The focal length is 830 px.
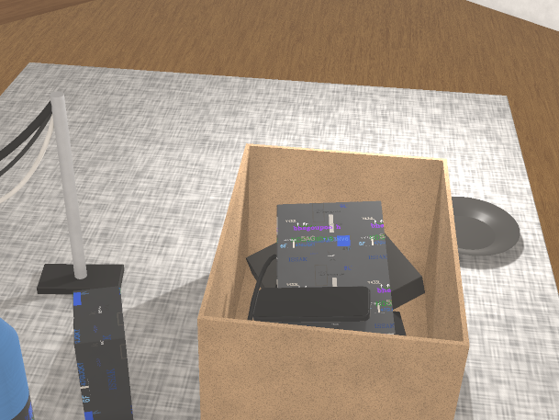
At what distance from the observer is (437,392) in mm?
951

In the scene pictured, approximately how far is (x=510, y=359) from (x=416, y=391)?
30.7 centimetres

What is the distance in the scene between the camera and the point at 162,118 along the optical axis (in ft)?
5.836

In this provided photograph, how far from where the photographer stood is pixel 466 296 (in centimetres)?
131.8

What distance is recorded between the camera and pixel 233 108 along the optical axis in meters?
1.823

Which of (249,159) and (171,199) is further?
(171,199)

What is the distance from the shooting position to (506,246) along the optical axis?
4.599ft

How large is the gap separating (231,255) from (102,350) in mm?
243

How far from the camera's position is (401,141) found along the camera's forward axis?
172.2 centimetres

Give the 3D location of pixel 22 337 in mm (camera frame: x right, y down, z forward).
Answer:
(-378, 188, 1205)

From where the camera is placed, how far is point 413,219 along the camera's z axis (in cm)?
129.4

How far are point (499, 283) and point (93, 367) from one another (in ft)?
2.240

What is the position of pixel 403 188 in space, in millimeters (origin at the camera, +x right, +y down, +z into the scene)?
(188, -32, 1265)

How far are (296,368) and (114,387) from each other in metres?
0.238

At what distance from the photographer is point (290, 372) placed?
37.71 inches

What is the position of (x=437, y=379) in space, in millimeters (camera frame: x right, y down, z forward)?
(177, 190, 939)

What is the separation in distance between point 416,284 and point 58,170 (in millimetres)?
802

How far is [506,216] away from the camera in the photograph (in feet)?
4.838

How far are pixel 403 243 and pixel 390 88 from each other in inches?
27.33
